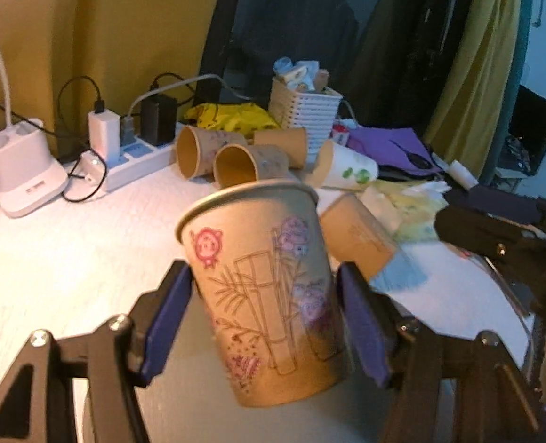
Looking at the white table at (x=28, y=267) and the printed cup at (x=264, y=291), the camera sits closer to the printed cup.
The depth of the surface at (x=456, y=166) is 0.468 m.
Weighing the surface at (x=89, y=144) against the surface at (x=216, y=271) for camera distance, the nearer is the surface at (x=216, y=271).
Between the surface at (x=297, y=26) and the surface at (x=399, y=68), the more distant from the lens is the surface at (x=399, y=68).
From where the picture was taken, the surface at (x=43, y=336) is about 0.060 m away.
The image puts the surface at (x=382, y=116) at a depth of 1.016 m.
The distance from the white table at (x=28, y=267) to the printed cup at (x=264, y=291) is 0.253 m.
